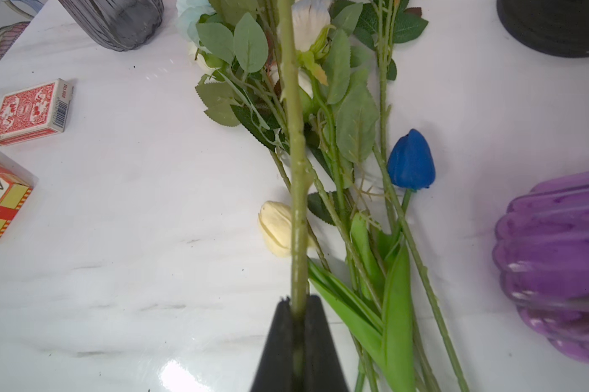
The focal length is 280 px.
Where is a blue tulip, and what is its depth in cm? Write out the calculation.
Location: (410, 166)
Endpoints: (402, 137), (417, 189)
Apparent size = √((417 - 402)² + (189 - 137)²) = 54 px
Real size ≈ 3.9 cm
Depth = focal length × real size / apparent size = 280 × 3.9 / 54 = 20.2 cm
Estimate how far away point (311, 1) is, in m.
0.24
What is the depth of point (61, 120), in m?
0.35
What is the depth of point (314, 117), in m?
0.25
